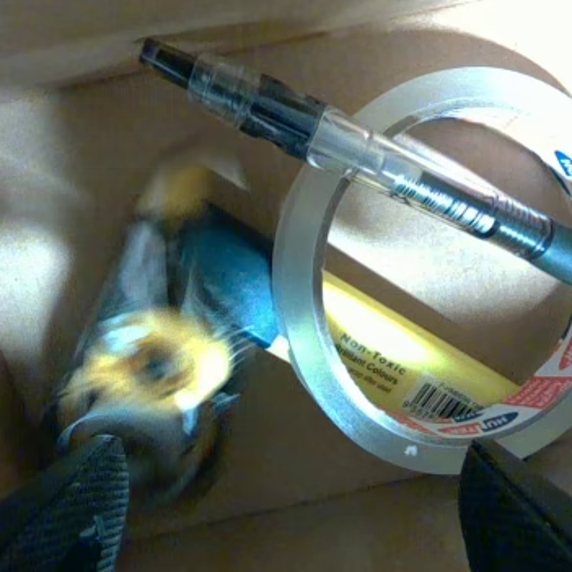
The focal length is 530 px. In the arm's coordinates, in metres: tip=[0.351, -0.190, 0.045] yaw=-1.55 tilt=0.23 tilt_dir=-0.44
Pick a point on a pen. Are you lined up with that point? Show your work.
Pen: at (287, 118)
Where the gripper would land: (265, 352)
Gap right in the image ≈ 0.002 m
Gap up in the image ≈ 0.061 m
Image right, in the arm's axes = (cos(yaw), sin(yaw)) = (cos(-1.55), sin(-1.55)) = (0.021, -1.000)
Image up, in the arm's axes = (-sin(yaw), cos(yaw)) = (1.000, 0.021)
Move = gap right × image right + gap up × image up = 0.002 × (0.021, -1.000) + 0.061 × (1.000, 0.021) = (0.061, -0.001) m
Target = tip + move = (0.351, -0.190) + (0.061, -0.001) = (0.412, -0.191) m
Length of the move = √(0.061² + (-0.001)²) = 0.061 m
Lined up (within 0.02 m)? 0.061 ≥ 0.02, so no
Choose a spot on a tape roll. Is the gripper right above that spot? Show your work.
Tape roll: at (497, 98)
Where the gripper would land: (265, 352)
Gap right in the image ≈ 0.051 m
Gap up in the image ≈ 0.067 m
Image right, in the arm's axes = (cos(yaw), sin(yaw)) = (cos(-1.55), sin(-1.55)) = (0.021, -1.000)
Image up, in the arm's axes = (-sin(yaw), cos(yaw)) = (1.000, 0.021)
Move = gap right × image right + gap up × image up = 0.051 × (0.021, -1.000) + 0.067 × (1.000, 0.021) = (0.068, -0.050) m
Target = tip + move = (0.351, -0.190) + (0.068, -0.050) = (0.419, -0.240) m
Length of the move = √(0.068² + (-0.050)²) = 0.084 m
Lined up (within 0.02 m)? 0.084 ≥ 0.02, so no
